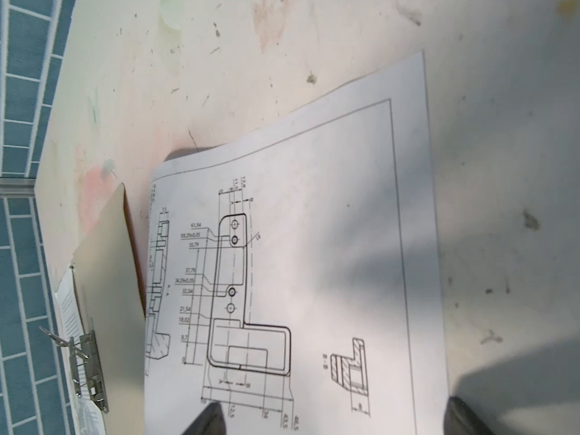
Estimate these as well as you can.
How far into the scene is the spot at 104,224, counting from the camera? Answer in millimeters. 348 mm.
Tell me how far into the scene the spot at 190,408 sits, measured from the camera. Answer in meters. 0.161 m.
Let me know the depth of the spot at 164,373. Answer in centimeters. 17.6 cm.
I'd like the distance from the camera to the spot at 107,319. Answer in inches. 14.3 in.
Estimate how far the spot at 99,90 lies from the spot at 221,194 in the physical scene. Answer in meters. 0.251 m.
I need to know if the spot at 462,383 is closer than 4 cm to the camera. No.
